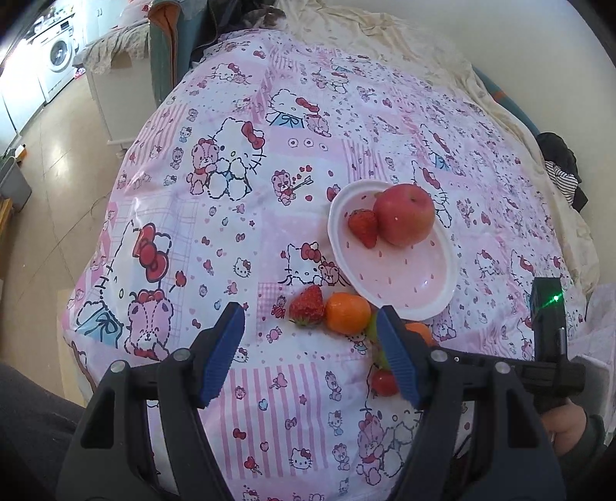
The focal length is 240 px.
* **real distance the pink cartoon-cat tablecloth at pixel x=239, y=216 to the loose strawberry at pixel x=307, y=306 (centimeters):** 11.4
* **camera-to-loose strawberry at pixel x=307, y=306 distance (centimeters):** 20.6
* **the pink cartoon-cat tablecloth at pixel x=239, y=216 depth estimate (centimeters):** 23.6
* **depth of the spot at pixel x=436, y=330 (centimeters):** 25.7
